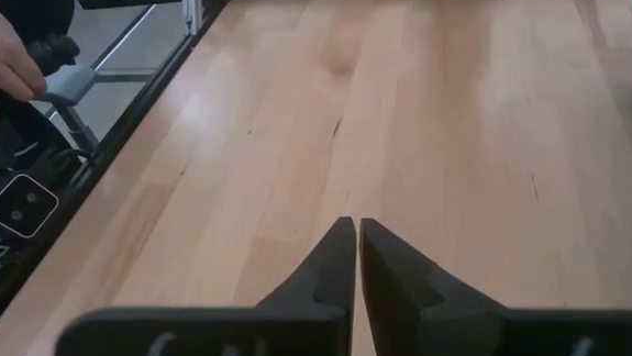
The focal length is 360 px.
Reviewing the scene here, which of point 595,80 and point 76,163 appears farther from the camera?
point 76,163

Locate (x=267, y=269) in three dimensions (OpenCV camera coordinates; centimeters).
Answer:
(-3.5, 6.7, 26.4)

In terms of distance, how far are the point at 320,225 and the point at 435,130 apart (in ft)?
0.447

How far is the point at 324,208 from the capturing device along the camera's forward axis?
28.8 cm

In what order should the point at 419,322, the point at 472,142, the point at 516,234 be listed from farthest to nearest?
1. the point at 472,142
2. the point at 516,234
3. the point at 419,322

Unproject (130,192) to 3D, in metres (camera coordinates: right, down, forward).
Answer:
(-0.176, 0.014, 0.344)

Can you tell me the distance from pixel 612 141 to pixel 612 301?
137 millimetres

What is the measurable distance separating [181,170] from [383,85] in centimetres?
22.0

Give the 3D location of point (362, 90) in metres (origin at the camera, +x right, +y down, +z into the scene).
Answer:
(0.048, -0.091, 0.372)

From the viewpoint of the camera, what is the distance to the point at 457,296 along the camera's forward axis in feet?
0.201

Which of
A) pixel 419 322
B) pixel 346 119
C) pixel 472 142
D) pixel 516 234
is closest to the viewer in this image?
pixel 419 322

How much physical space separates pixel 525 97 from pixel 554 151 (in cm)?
6.8

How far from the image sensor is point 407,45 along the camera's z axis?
0.408 meters

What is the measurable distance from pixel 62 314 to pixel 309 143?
240 mm

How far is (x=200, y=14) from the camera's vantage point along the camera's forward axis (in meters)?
0.536

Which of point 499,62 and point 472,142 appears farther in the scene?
point 499,62

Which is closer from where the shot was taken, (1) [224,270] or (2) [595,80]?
(1) [224,270]

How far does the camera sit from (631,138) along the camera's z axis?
0.271 m

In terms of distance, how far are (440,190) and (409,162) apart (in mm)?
38

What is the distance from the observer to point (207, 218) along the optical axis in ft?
1.002

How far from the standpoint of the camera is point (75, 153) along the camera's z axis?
36.4 cm

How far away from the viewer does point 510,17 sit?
1.326 ft

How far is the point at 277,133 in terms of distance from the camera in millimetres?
357
